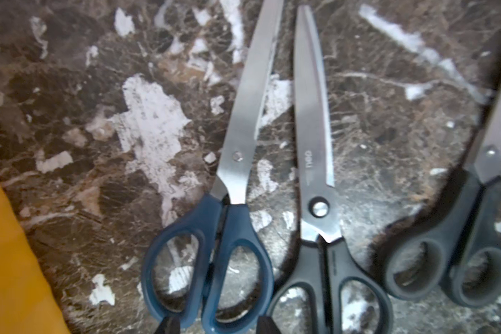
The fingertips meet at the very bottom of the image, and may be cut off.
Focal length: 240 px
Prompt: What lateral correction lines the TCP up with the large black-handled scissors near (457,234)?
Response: Right: 11.6 cm.

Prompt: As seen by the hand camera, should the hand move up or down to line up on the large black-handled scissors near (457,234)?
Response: Up.

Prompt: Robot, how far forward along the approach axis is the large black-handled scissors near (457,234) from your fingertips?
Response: 3.3 cm.

